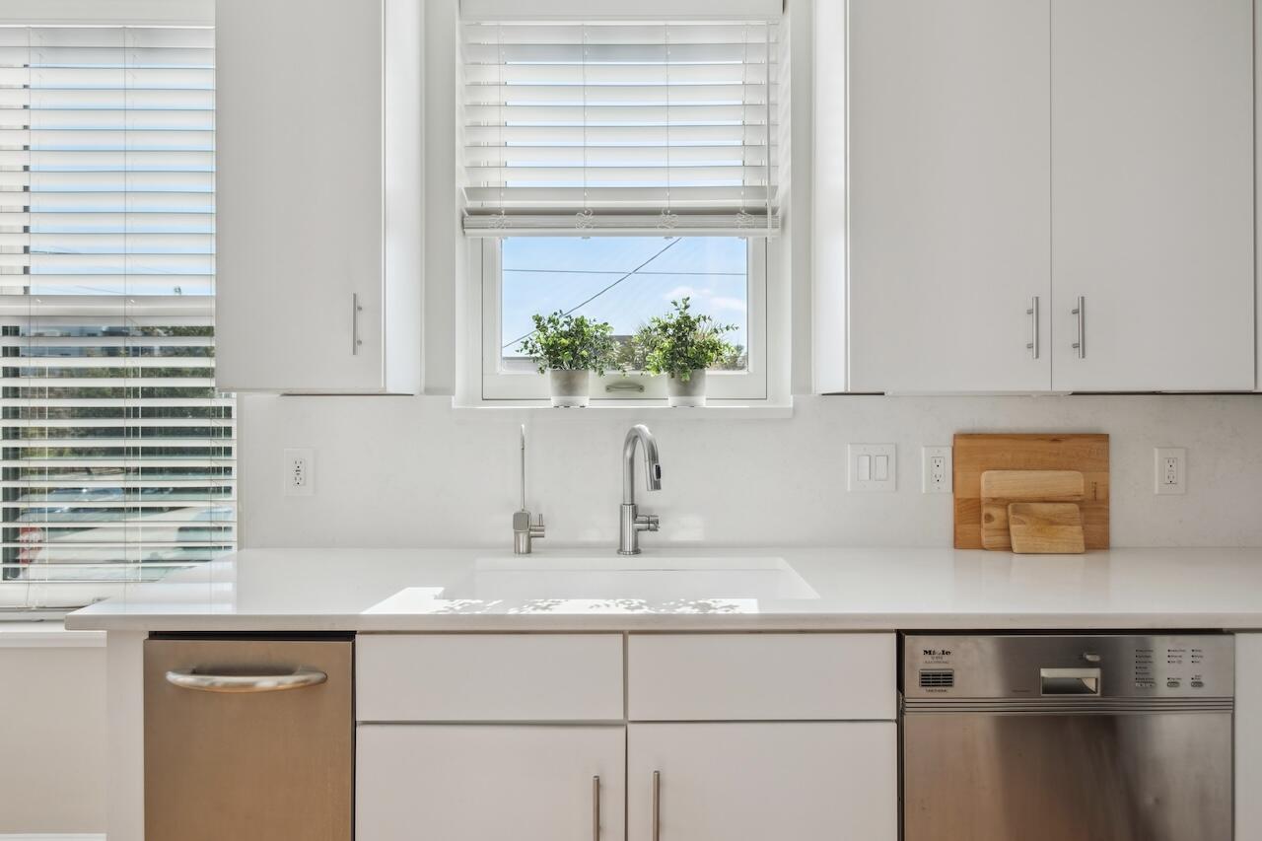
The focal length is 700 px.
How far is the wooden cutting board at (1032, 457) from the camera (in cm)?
177.8
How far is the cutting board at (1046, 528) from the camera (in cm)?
174.2
